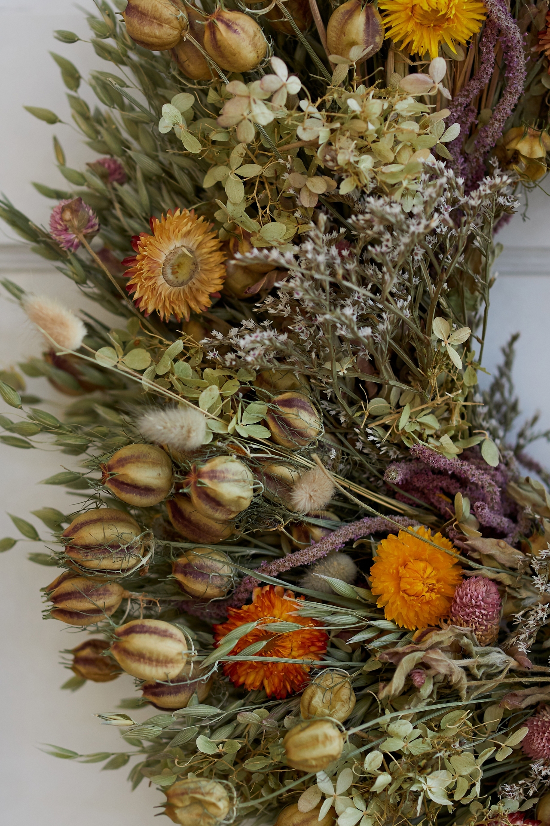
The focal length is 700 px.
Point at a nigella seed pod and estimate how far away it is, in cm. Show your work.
Position in the image: (104, 540)
Opposite edges: (61, 534), (143, 544)
Span in the image = √((143 − 61)² + (544 − 534)²) = 83 px
Real span ≈ 2.7 cm
Distance = focal length × real span / span in the image = 700 × 2.7 / 83 = 22.8 cm
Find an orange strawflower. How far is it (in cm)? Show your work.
Position in the image: (274, 644)
Opposite edges: (269, 585), (277, 699)
Span in the image = √((277 − 269)² + (699 − 585)²) = 114 px
Real span ≈ 4.0 cm
Distance = focal length × real span / span in the image = 700 × 4.0 / 114 = 24.6 cm
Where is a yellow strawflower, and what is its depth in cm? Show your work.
Position in the image: (414, 578)
Opposite edges: (413, 528), (416, 627)
Span in the image = √((416 − 413)² + (627 − 528)²) = 99 px
Real span ≈ 3.4 cm
Distance = focal length × real span / span in the image = 700 × 3.4 / 99 = 24.0 cm
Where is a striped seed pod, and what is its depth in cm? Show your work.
Position in the image: (84, 599)
Opposite edges: (49, 599), (129, 596)
Span in the image = √((129 − 49)² + (599 − 596)²) = 80 px
Real span ≈ 2.7 cm
Distance = focal length × real span / span in the image = 700 × 2.7 / 80 = 23.6 cm
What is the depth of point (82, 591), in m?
0.236
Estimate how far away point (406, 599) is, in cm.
23.9
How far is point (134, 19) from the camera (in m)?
0.221
